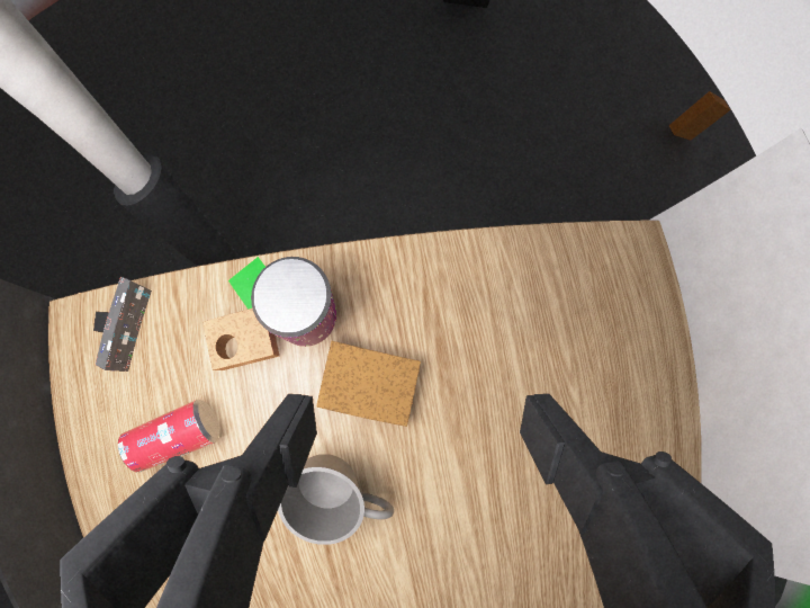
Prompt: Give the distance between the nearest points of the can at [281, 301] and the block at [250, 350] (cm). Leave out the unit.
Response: 0.5

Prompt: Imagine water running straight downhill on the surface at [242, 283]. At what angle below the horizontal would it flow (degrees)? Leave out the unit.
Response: 0

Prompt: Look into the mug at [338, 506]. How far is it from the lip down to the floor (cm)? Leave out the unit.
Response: 7.6

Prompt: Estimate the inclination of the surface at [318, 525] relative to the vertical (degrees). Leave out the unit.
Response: 4

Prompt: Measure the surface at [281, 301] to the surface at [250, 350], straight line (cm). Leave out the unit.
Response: 10.0

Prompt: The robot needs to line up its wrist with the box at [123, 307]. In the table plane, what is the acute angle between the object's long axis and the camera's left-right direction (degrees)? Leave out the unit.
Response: 75

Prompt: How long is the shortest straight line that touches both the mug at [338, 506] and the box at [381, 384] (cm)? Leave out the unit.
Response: 5.4

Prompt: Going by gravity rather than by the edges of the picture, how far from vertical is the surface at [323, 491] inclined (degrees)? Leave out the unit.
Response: 90

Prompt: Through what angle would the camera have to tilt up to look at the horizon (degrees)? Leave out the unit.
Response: 76

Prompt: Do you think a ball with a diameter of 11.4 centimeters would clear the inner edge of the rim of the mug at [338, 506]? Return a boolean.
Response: false

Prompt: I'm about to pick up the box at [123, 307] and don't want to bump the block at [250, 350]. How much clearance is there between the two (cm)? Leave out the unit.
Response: 10.9

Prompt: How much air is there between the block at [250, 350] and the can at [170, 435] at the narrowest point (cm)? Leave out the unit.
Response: 4.0

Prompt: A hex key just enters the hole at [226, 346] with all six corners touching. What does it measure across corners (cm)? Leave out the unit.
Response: 2.8

